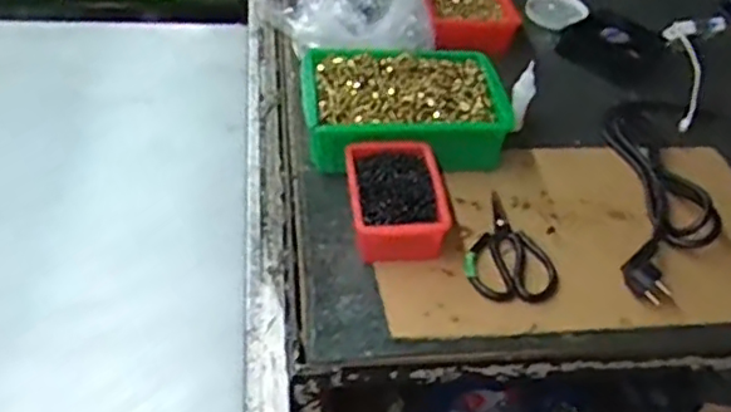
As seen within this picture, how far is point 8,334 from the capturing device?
0.726 metres

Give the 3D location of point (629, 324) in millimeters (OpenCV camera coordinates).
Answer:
(276, 124, 775)

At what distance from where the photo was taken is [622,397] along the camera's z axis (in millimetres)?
1089

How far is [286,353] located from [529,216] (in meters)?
0.340

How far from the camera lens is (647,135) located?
3.379ft

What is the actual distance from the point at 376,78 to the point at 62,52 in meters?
0.507

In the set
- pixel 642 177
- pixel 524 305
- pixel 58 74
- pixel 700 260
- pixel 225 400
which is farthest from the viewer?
pixel 58 74

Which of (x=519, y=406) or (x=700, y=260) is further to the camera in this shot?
(x=519, y=406)

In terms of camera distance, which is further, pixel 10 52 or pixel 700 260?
pixel 10 52

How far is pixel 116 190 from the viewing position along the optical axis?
887 mm

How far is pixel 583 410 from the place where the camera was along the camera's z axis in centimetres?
110.8

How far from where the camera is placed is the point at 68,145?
950mm

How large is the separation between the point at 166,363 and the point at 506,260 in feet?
1.225

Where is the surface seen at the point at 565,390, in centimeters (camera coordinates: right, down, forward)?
(29.8, 27.4, 110.5)

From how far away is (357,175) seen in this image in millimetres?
820

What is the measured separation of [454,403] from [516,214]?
1.407 ft

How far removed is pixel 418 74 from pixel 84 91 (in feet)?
1.542

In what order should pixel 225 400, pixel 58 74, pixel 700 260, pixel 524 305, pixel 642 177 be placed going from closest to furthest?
pixel 225 400 → pixel 524 305 → pixel 700 260 → pixel 642 177 → pixel 58 74

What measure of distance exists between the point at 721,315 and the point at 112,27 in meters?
0.972

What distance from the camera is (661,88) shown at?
3.688 feet

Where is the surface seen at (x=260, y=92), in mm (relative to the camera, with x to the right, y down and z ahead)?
(-148, -160, 1046)

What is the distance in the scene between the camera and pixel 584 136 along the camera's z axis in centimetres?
98.8

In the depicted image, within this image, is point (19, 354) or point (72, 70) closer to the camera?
point (19, 354)
